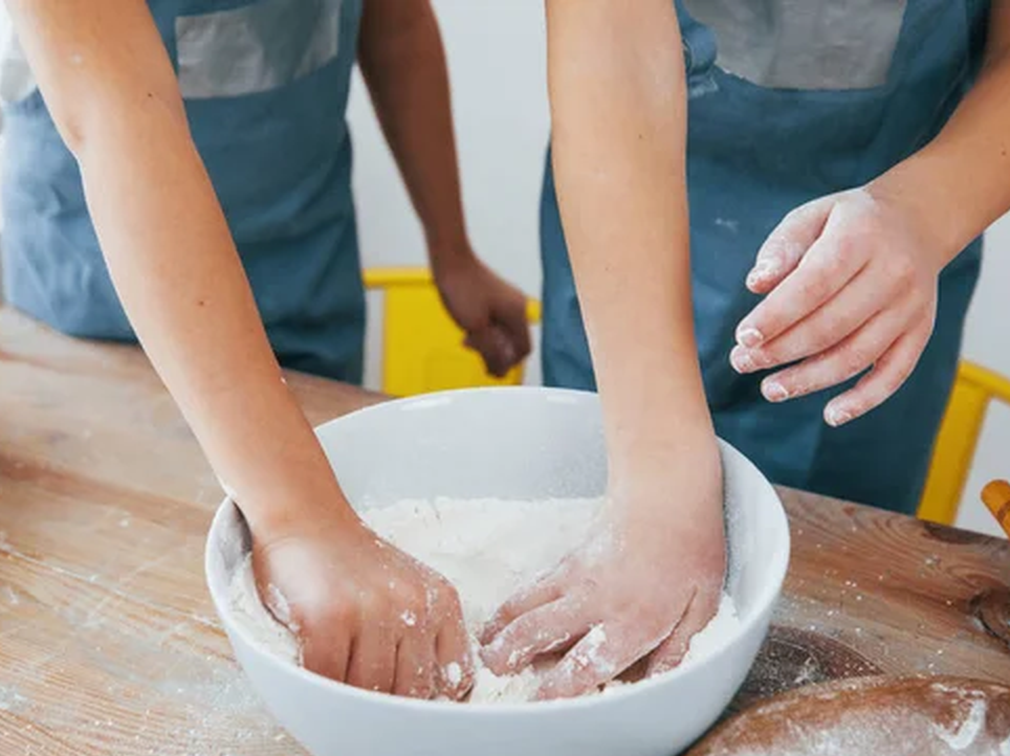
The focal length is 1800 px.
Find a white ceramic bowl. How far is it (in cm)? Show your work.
Pixel: (529, 731)
Endpoints: (218, 610), (767, 618)
Apparent span = √((767 − 218)² + (618 − 610)²) = 549 px
Physical span ≈ 26.5 cm
Distance from the camera = focal length × physical span / apparent span = 1800 × 26.5 / 549 = 86.9 cm
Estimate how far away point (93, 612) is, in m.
1.07
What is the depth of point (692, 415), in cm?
99.9
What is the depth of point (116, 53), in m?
0.99
